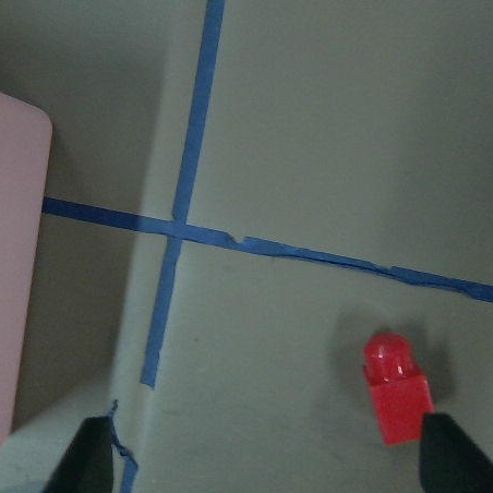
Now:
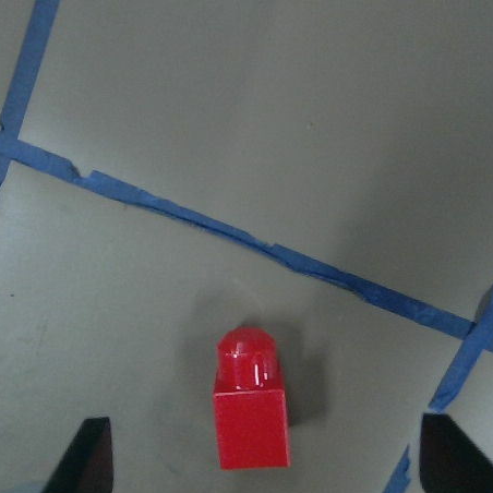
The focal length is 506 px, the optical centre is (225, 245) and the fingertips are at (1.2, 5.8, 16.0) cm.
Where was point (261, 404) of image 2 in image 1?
[408, 389]
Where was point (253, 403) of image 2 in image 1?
[402, 389]
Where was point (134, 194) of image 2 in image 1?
[279, 249]
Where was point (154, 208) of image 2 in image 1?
[295, 256]
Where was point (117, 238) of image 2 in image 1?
[269, 283]
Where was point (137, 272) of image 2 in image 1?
[289, 306]
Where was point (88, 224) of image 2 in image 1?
[247, 276]
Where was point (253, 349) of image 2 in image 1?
[393, 349]
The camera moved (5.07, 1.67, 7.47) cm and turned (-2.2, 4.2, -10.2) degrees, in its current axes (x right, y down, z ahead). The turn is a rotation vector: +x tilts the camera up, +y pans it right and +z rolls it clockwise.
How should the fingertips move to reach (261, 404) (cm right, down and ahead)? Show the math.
Same point in image 1: (408, 389)
Lens distortion: small
Without the rotation = (408, 389) rotated by (2.2, -4.2, 10.2) degrees = (340, 391)
Parallax in x = 340 − 261 = 79 px
Pixels from centre = 340 − 225 = 115 px
Depth = (focal length × move right − pixels from centre × move ahead) / parallax = (506 × 5.07 − 115 × 7.47) / 79 = (2565.42 − 859.05) / 79 = 1706.37 / 79 = 21.6 cm
Right of the camera = (x − centre x) × depth / focal length = (261 − 225) × 21.6 / 506 = 1.5 cm
Down from the camera = (y − centre y) × depth / focal length = (404 − 245) × 21.6 / 506 = 6.8 cm
Offset = (right, down, depth) − fingertips = (1.5, 6.8, 21.6) − (1.2, 5.8, 16.0) = (0.3, 1.0, 5.6) cm
Would closing now pinch that exact spot? no
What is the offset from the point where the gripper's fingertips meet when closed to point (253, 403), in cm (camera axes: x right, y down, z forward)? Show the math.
Same point in image 1: (402, 389)
Lens distortion: small
Without the rotation = (402, 389) rotated by (2.2, -4.2, 10.2) degrees = (334, 390)
Parallax in x = 334 − 253 = 81 px
Pixels from centre = 334 − 225 = 109 px
Depth = (focal length × move right − pixels from centre × move ahead) / parallax = (506 × 5.07 − 109 × 7.47) / 81 = (2565.42 − 814.23) / 81 = 1751.19 / 81 = 21.6 cm
Right of the camera = (x − centre x) × depth / focal length = (253 − 225) × 21.6 / 506 = 1.2 cm
Down from the camera = (y − centre y) × depth / focal length = (403 − 245) × 21.6 / 506 = 6.7 cm
Offset = (right, down, depth) − fingertips = (1.2, 6.7, 21.6) − (1.2, 5.8, 16.0) = (0.0, 0.9, 5.6) cm
Would closing now pinch that exact spot? no
